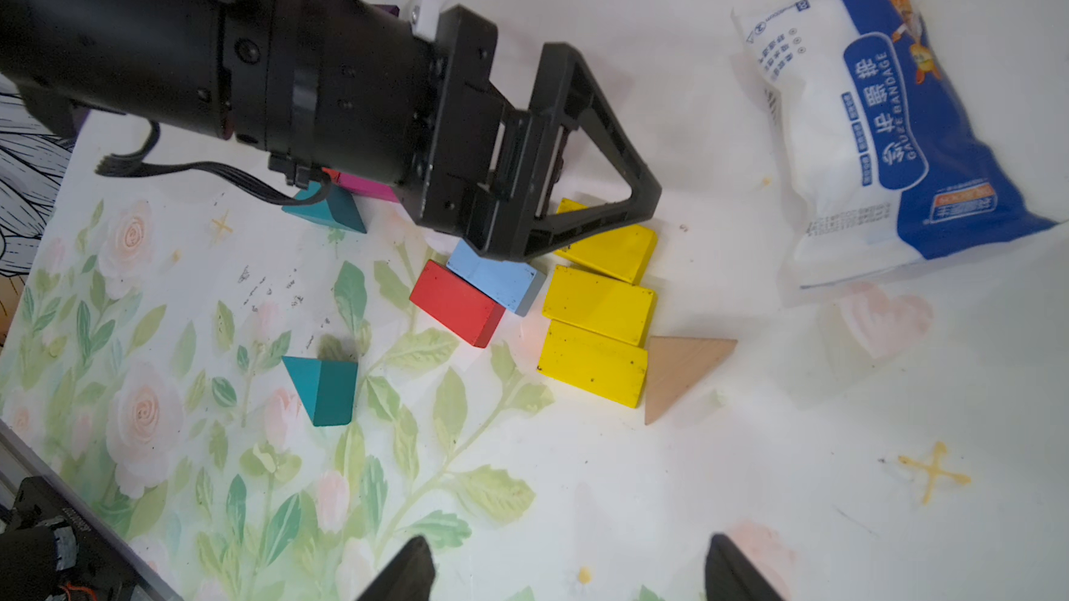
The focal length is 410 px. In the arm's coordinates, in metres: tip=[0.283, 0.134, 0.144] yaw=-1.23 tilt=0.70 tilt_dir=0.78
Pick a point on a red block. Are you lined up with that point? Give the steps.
Red block: at (446, 294)
Going straight down, the gripper lands at: (654, 460)
Offset right in the image ≈ -0.129 m
Offset up in the image ≈ 0.092 m
Image right, in the arm's axes = (cos(yaw), sin(yaw)) = (cos(-1.23), sin(-1.23)) = (0.334, -0.942)
Image up, in the arm's axes = (-sin(yaw), cos(yaw)) = (0.942, 0.334)
Move = offset right × image right + offset up × image up = -0.129 × (0.334, -0.942) + 0.092 × (0.942, 0.334) = (0.044, 0.152) m
Goal = tip + move = (0.283, 0.134) + (0.044, 0.152) = (0.327, 0.286) m
Length of the move = √(0.044² + 0.152²) = 0.158 m
Lined up (within 0.02 m)? 0.158 ≥ 0.02, so no
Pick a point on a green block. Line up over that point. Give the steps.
Green block: at (324, 380)
Going straight down, the gripper lands at: (654, 460)
Offset right in the image ≈ -0.214 m
Offset up in the image ≈ 0.041 m
Image right, in the arm's axes = (cos(yaw), sin(yaw)) = (cos(-1.23), sin(-1.23)) = (0.334, -0.942)
Image up, in the arm's axes = (-sin(yaw), cos(yaw)) = (0.942, 0.334)
Move = offset right × image right + offset up × image up = -0.214 × (0.334, -0.942) + 0.041 × (0.942, 0.334) = (-0.033, 0.215) m
Goal = tip + move = (0.283, 0.134) + (-0.033, 0.215) = (0.250, 0.349) m
Length of the move = √((-0.033)² + 0.215²) = 0.218 m
Lined up before the move (within 0.02 m)? 0.218 ≥ 0.02, so no
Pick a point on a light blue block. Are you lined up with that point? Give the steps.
Light blue block: at (511, 281)
Going straight down, the gripper lands at: (654, 460)
Offset right in the image ≈ -0.082 m
Offset up in the image ≈ 0.096 m
Image right, in the arm's axes = (cos(yaw), sin(yaw)) = (cos(-1.23), sin(-1.23)) = (0.334, -0.942)
Image up, in the arm's axes = (-sin(yaw), cos(yaw)) = (0.942, 0.334)
Move = offset right × image right + offset up × image up = -0.082 × (0.334, -0.942) + 0.096 × (0.942, 0.334) = (0.063, 0.109) m
Goal = tip + move = (0.283, 0.134) + (0.063, 0.109) = (0.346, 0.243) m
Length of the move = √(0.063² + 0.109²) = 0.126 m
Lined up (within 0.02 m)? 0.126 ≥ 0.02, so no
